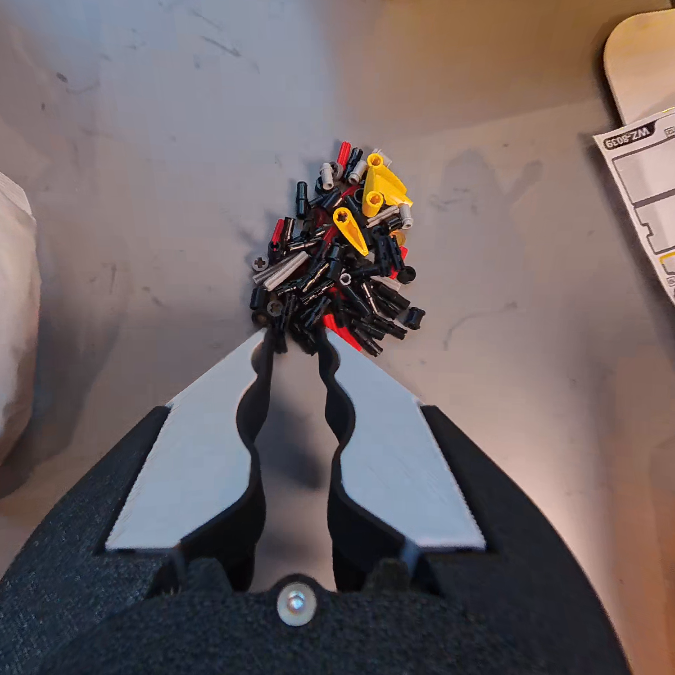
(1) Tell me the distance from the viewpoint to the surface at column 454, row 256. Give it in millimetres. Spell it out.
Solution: One hundred eighty-one millimetres.
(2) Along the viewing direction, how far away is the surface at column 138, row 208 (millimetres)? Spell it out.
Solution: One hundred fifty-eight millimetres.
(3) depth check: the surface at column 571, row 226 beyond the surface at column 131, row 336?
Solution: Yes.
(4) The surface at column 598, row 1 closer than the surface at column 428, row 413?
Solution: No.
